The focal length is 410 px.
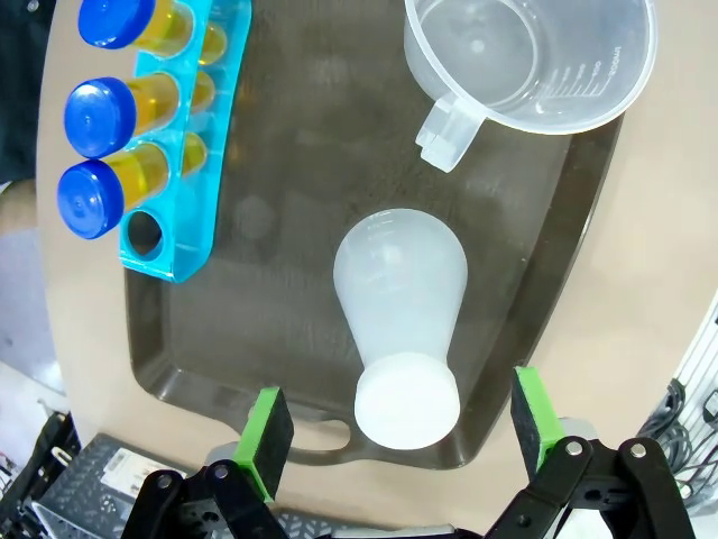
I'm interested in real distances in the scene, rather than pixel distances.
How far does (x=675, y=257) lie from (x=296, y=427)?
0.344 metres

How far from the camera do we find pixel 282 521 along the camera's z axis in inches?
14.64

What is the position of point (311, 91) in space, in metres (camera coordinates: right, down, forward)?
(-0.030, -0.110, 0.226)

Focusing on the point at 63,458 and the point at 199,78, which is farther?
the point at 63,458

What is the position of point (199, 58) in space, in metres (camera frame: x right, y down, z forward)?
(-0.080, -0.107, 0.171)

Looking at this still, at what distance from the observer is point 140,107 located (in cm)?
14.7

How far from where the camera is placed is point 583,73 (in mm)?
150

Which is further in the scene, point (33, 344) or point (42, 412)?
point (42, 412)

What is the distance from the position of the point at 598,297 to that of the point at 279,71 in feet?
0.889

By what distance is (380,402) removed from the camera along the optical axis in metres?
0.137

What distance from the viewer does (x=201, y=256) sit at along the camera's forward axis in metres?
0.252

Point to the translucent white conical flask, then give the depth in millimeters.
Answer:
(401,288), 182 millimeters

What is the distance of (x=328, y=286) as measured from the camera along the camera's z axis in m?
0.277

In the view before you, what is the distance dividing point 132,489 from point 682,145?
566mm

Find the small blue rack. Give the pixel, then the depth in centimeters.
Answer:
(184, 170), 20.1 centimeters

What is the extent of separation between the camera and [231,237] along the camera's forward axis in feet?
0.876

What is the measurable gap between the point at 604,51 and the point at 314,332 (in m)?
0.251

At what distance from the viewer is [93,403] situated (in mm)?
360

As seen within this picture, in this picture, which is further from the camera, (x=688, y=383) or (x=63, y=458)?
(x=63, y=458)

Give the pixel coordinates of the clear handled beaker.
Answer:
(537, 56)
